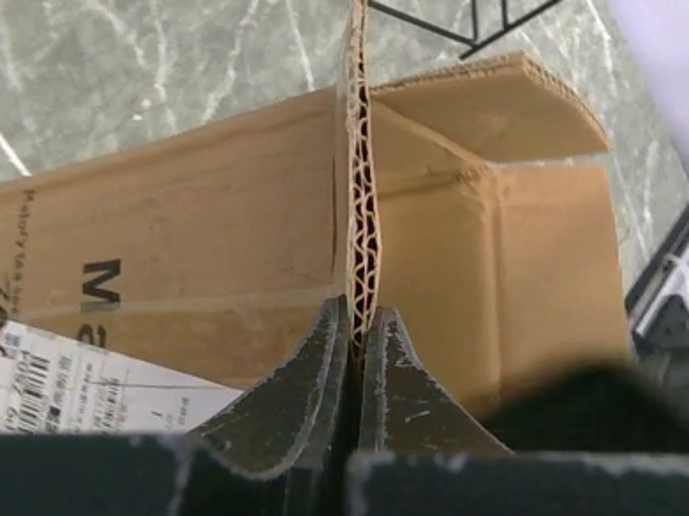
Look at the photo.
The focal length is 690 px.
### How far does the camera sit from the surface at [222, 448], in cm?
7.6 cm

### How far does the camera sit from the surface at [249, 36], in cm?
45.0 cm

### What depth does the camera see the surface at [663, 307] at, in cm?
68.5 cm

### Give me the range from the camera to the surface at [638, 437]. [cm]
20.0 cm

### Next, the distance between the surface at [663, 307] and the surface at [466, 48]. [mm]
339 mm

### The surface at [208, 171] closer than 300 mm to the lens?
yes

